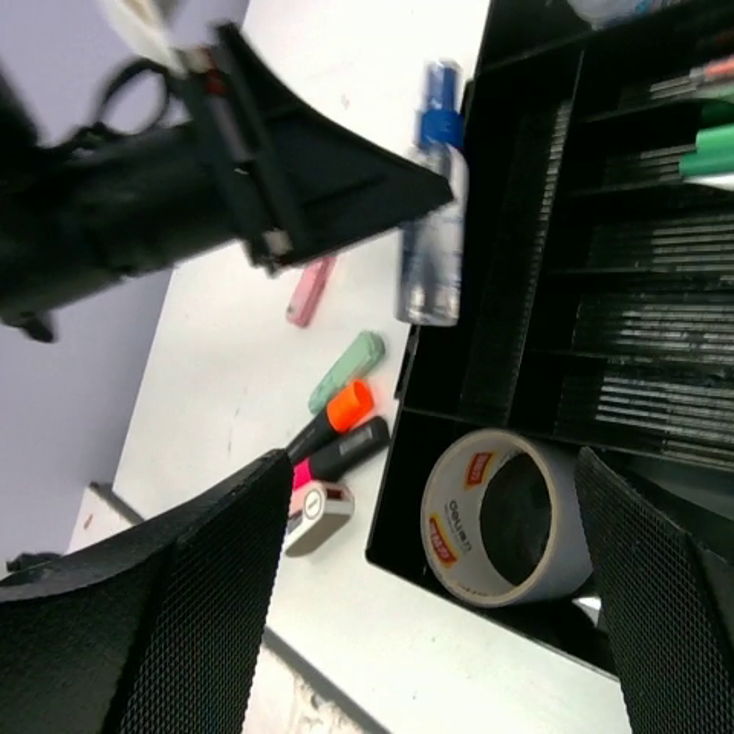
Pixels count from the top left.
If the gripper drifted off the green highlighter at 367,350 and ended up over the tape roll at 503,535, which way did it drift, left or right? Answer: Right
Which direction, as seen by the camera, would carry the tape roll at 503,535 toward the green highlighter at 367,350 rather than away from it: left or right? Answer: Left
